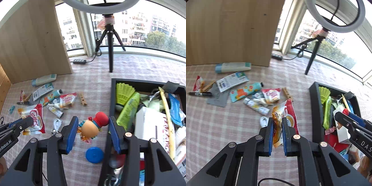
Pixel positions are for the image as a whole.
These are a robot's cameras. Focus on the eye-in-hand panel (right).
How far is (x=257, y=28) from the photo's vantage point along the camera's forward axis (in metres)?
0.223

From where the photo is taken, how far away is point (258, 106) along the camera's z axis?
0.245m

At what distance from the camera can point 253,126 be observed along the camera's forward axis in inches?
8.80

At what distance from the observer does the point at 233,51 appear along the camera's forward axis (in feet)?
0.891

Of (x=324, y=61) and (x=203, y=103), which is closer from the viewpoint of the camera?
(x=203, y=103)

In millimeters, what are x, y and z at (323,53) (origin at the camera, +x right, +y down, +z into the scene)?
(278, -249, 461)

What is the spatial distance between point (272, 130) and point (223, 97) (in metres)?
0.224

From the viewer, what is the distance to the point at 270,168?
6.75 inches

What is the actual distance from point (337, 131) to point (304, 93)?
183mm

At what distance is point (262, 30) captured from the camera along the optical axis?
231mm

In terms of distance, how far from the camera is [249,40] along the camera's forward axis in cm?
25.1

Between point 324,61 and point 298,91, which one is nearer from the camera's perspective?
point 298,91

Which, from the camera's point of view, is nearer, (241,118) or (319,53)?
(241,118)

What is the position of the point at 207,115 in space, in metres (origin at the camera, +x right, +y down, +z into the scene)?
(-0.222, 0.066, 0.196)

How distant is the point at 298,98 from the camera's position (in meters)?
0.306

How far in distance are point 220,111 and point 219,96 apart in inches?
1.99

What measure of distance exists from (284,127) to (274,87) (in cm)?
22.1

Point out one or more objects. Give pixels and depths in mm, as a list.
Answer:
- checked tablecloth (208,121): 188 mm
